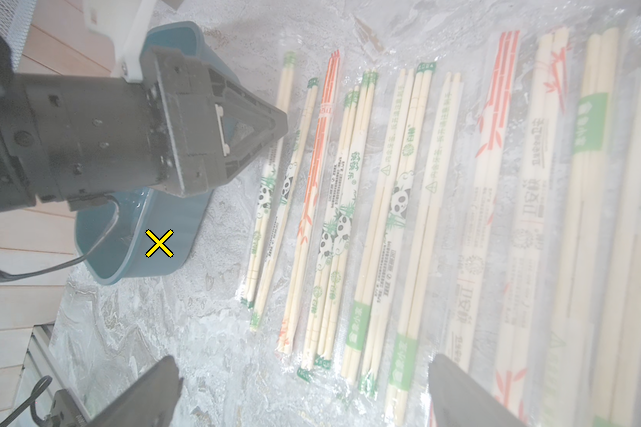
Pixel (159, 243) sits 8 inches from the gripper's fingertips.
